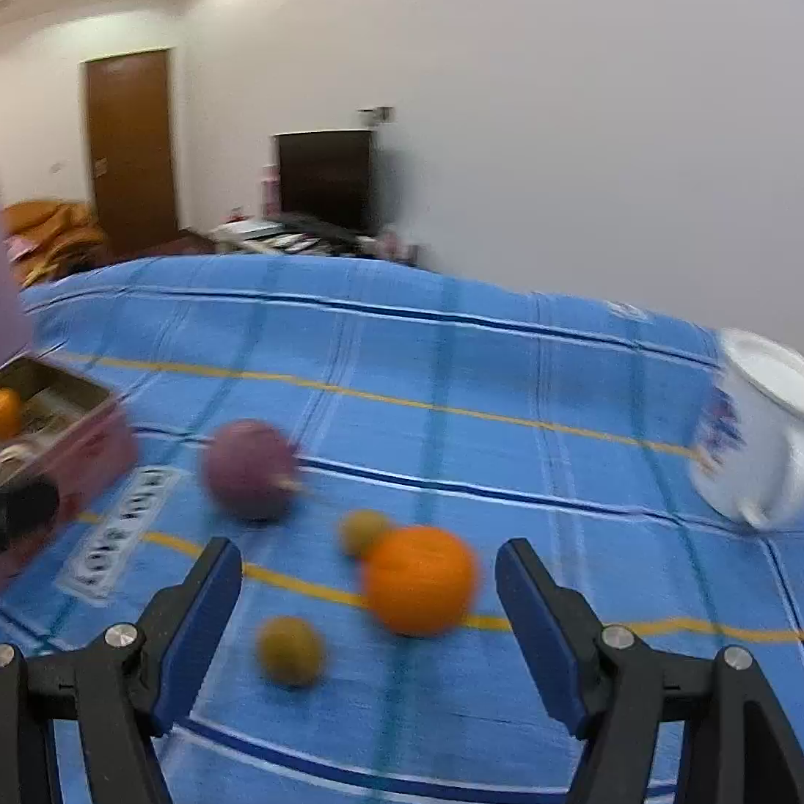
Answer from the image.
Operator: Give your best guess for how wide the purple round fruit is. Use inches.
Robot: The purple round fruit is roughly 1.9 in across.
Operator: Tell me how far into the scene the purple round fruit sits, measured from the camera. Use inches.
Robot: Looking through the camera, the purple round fruit is about 7.9 in away.
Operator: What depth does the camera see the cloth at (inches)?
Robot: The cloth appears at a camera distance of 12.6 in.
